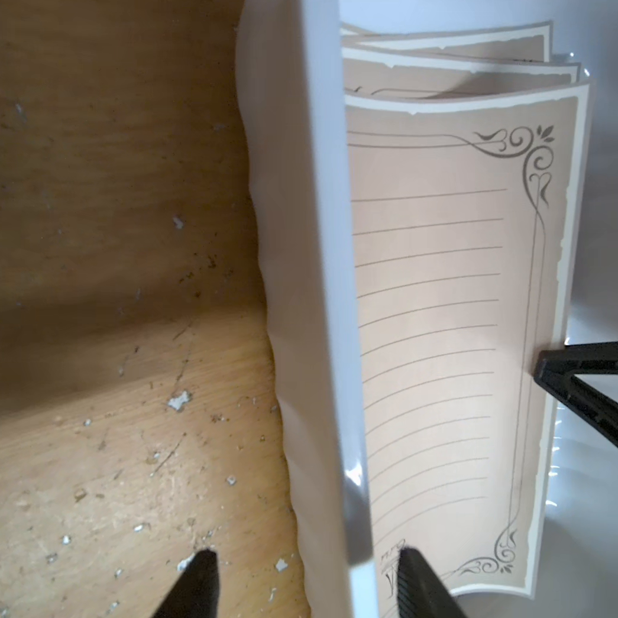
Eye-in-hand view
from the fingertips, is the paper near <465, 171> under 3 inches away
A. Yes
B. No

B

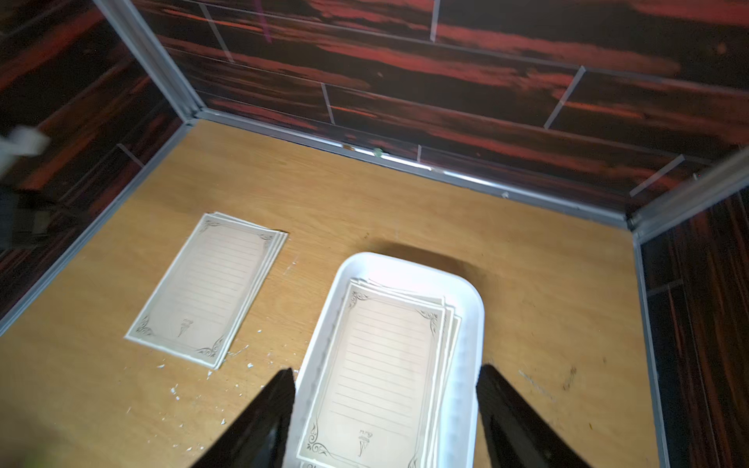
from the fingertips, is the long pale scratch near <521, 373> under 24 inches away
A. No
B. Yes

B

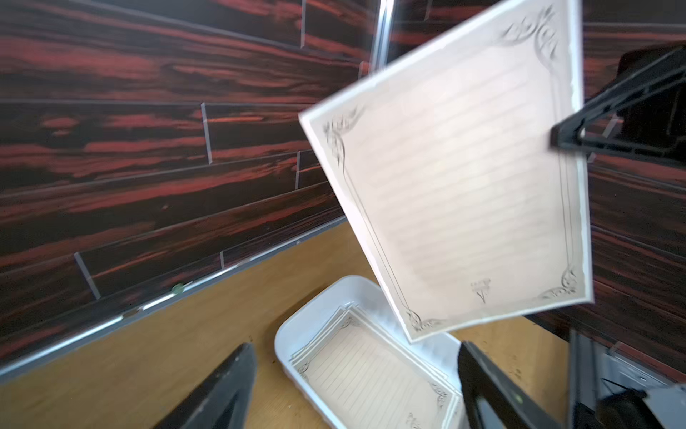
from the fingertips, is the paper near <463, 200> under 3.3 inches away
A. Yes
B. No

B

